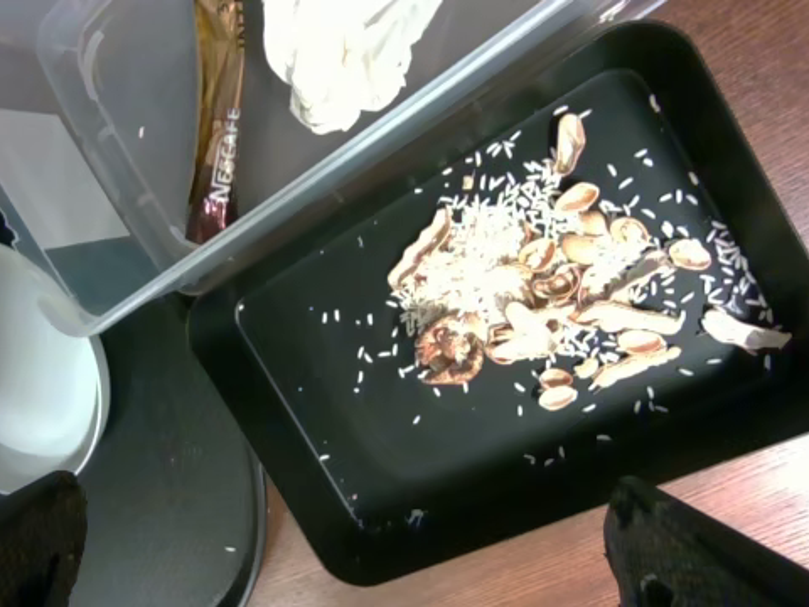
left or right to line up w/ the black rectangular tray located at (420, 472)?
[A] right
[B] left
A
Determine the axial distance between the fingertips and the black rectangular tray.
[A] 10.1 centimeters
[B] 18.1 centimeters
B
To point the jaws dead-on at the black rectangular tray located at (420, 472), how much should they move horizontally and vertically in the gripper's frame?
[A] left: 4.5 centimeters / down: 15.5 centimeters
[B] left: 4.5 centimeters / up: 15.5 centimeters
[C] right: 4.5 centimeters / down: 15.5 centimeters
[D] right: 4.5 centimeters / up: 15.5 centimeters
C
